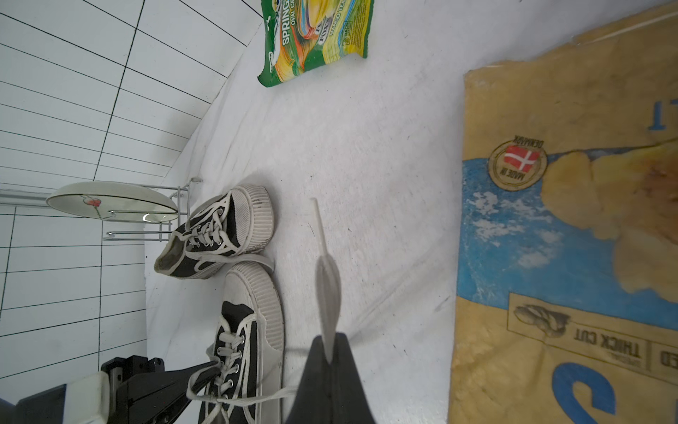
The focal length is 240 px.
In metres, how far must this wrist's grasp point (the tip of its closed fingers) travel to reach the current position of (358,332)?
0.143

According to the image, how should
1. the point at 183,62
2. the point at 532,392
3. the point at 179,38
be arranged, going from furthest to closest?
the point at 183,62
the point at 179,38
the point at 532,392

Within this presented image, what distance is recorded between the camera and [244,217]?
0.296 m

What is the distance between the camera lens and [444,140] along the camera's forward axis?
0.610 ft

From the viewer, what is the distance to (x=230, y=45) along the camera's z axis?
0.425m

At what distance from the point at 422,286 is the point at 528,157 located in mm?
109

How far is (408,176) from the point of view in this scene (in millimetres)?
203

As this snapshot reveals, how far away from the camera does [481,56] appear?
173 millimetres

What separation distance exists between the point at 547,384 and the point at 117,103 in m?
0.706

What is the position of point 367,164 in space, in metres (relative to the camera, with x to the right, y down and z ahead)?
(0.036, -0.043, 0.231)

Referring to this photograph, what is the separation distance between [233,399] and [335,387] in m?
0.264

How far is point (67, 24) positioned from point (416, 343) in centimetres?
59.7

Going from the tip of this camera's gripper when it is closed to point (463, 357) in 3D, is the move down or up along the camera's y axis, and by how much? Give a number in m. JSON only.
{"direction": "down", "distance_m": 0.040}

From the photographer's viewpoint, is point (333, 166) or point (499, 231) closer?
point (499, 231)

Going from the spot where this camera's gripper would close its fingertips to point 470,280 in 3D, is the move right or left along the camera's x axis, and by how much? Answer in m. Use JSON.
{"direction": "right", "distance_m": 0.093}

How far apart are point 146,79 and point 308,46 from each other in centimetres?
37.4

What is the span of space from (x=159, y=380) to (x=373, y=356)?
234 mm

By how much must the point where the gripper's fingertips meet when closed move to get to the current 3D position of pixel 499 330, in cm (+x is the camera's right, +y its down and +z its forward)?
(10.5, 1.8, 5.2)

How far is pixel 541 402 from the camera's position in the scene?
4.99 inches

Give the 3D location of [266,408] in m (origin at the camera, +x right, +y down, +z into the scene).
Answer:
(-0.069, 0.199, 0.258)

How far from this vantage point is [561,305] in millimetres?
126

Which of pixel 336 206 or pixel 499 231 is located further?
pixel 336 206

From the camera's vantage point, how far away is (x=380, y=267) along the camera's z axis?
21.5 cm

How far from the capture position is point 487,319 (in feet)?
0.496

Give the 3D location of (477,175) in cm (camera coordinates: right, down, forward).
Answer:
(9.7, -2.2, 15.5)

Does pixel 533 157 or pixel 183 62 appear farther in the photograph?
pixel 183 62

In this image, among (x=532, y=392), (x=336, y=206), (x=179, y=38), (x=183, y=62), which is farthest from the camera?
(x=183, y=62)
